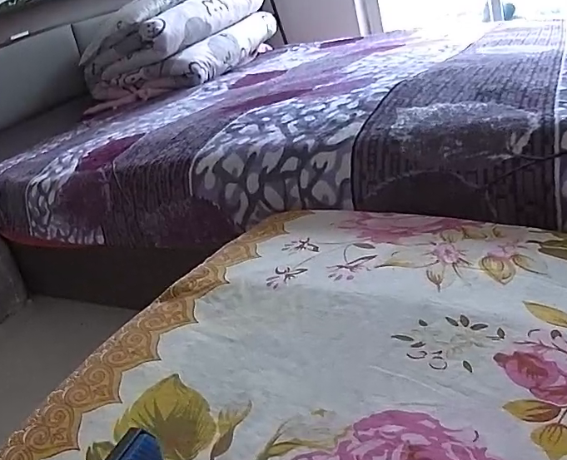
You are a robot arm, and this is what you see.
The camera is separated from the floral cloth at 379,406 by 13.9 inches.
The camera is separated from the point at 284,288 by 20.5 inches.
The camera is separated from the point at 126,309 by 45.2 inches.
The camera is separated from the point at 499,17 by 92.5 inches.
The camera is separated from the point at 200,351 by 18.7 inches.
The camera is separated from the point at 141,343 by 20.3 inches.
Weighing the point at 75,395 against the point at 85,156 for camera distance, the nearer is the point at 75,395.
